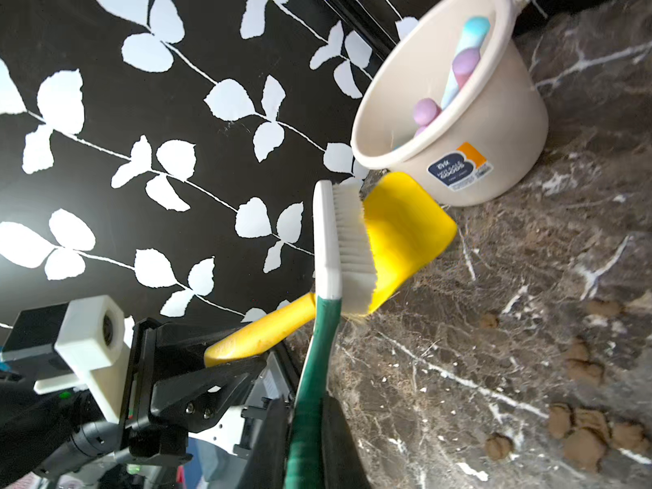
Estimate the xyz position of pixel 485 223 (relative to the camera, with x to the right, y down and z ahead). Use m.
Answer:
(0.225, -0.027, 0.412)

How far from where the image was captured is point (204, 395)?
0.681 feet

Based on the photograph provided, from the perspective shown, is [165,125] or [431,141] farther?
[165,125]

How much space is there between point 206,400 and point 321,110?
63.7 cm

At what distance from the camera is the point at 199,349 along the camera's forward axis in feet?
0.704

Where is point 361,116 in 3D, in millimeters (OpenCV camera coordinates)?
(53, -185, 439)

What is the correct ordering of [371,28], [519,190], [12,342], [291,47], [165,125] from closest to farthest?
1. [12,342]
2. [519,190]
3. [165,125]
4. [291,47]
5. [371,28]

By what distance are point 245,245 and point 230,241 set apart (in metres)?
0.038

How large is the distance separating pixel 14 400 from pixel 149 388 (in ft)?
0.288

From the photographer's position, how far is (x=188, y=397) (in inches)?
7.19

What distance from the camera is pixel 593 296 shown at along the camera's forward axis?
0.296 m

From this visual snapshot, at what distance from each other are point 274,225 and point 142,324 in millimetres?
481

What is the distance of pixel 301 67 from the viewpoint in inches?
25.06

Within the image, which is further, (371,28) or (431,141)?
(371,28)

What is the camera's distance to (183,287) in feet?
2.057

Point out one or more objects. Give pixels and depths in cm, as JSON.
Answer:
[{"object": "green brush", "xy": [327, 237], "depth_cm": 14.1}]

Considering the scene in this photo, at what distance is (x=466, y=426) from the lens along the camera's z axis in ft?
1.095

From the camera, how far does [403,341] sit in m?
0.441
